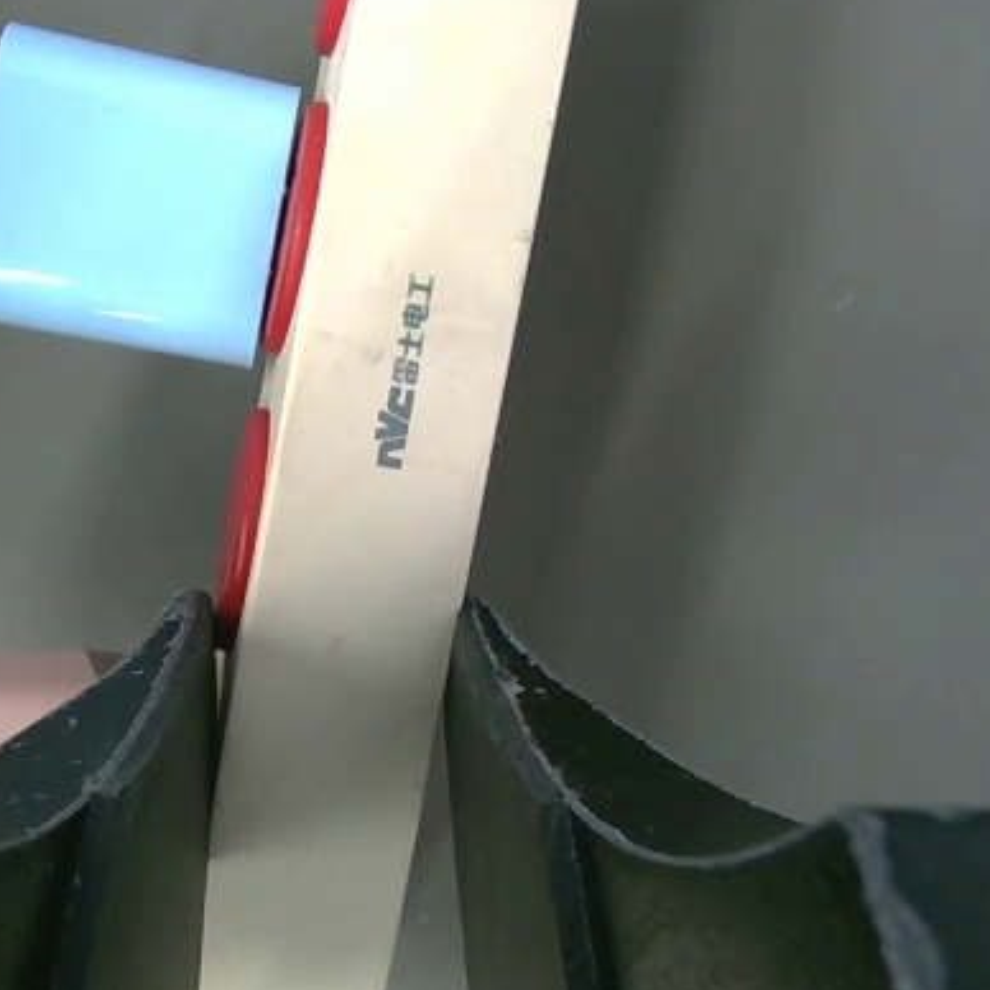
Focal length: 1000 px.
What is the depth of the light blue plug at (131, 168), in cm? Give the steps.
Actual span: about 3.9 cm
Opposite edges: (99, 340), (153, 54)
Span in the image = sqrt((153 - 99)^2 + (340 - 54)^2) = 291 px
Distance = focal length * actual span / span in the image = 1000 * 3.9 / 291 = 13.4 cm
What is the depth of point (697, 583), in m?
0.169
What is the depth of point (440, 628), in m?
0.127
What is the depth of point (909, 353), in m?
0.157
